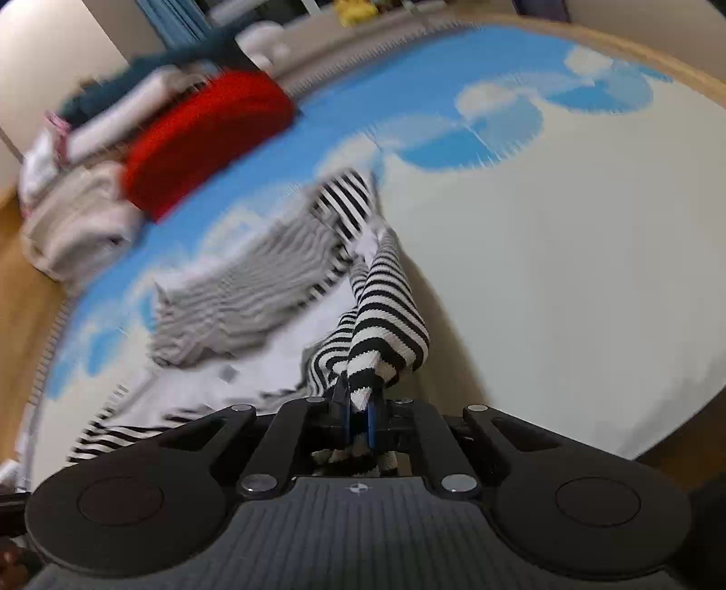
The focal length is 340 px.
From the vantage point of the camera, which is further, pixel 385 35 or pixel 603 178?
pixel 385 35

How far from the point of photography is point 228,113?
0.754m

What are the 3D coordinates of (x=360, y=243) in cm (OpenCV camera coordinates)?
(-0.1, -7.3, 39.2)

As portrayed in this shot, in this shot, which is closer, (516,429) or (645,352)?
(516,429)

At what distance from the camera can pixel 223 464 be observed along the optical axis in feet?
0.213

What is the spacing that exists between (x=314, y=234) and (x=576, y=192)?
325 mm

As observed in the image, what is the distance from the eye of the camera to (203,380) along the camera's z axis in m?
0.388

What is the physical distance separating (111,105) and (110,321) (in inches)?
29.14

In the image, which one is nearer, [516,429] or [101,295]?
[516,429]

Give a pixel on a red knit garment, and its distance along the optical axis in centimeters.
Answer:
[204,136], 78.3 centimeters

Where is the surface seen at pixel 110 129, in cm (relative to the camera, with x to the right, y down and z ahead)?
(-79.9, -56.2, 74.7)

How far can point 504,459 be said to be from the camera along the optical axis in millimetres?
62

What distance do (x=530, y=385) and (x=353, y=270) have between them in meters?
0.223

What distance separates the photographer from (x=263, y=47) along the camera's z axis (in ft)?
3.412

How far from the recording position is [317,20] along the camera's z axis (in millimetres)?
1406

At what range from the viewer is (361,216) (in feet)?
1.375

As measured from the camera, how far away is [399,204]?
0.435 metres

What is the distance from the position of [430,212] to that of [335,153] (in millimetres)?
315
